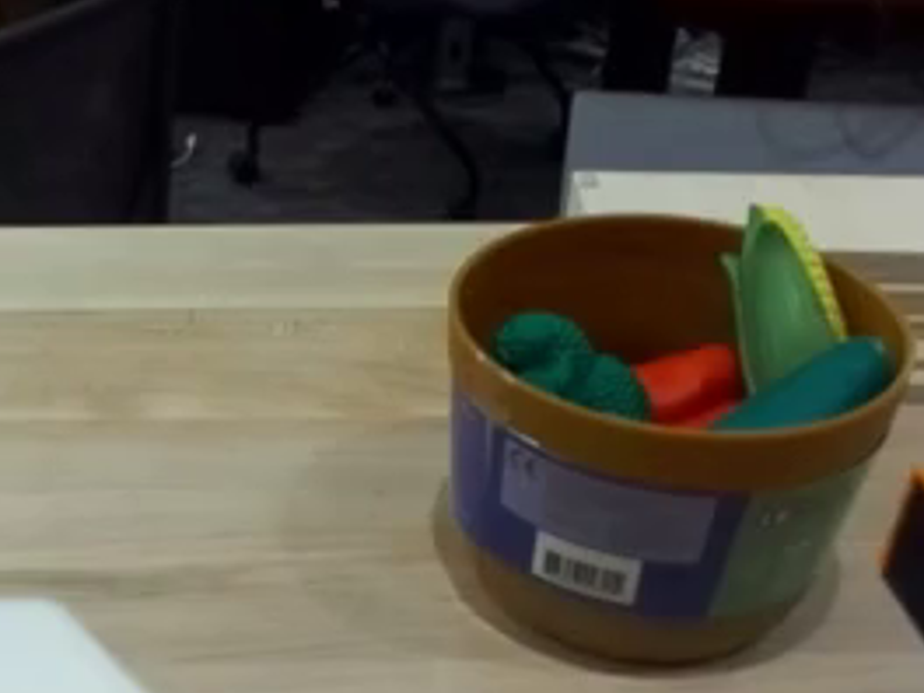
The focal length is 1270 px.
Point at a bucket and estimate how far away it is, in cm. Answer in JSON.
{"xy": [645, 530], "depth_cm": 36.1}
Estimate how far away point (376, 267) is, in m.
0.623
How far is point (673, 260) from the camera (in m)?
0.449
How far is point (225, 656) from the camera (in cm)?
41.0
